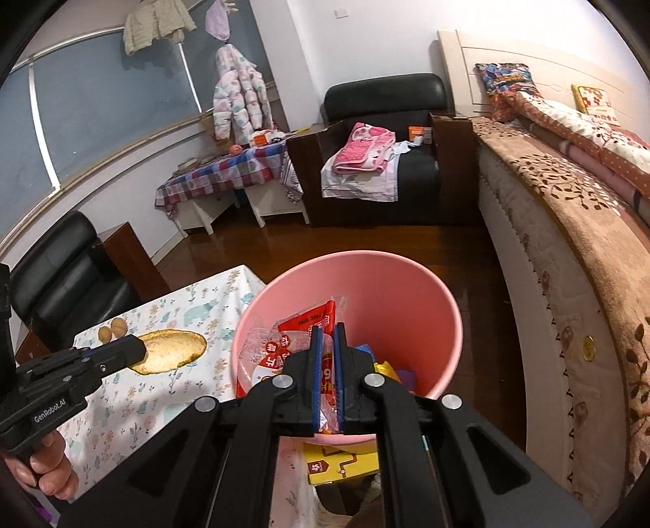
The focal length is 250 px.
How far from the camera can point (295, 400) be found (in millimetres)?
72

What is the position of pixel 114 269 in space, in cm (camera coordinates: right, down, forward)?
(-100.2, 0.9, 87.0)

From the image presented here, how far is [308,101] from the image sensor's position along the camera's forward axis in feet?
4.912

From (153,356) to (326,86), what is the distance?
74.74 inches

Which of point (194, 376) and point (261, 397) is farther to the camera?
point (194, 376)

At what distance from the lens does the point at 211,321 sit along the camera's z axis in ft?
1.059

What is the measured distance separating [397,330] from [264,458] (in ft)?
1.010

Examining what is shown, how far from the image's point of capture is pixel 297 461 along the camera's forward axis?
22.9 cm

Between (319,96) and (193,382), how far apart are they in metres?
1.836

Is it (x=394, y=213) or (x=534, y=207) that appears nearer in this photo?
(x=534, y=207)

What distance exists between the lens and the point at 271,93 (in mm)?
1556

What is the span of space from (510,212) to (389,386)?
80.0 cm

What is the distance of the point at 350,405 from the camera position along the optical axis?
0.070 metres

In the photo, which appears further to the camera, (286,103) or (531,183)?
(286,103)

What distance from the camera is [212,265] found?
57.41 inches

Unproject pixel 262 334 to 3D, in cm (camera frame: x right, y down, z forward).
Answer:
(-4.4, 4.5, 16.3)

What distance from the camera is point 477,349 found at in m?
0.643

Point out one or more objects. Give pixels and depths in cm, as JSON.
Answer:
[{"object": "wrapper", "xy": [284, 341], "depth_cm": 14.5}, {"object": "bread", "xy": [171, 350], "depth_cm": 14.1}, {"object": "yellow packet", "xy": [341, 463], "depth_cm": 29.4}]
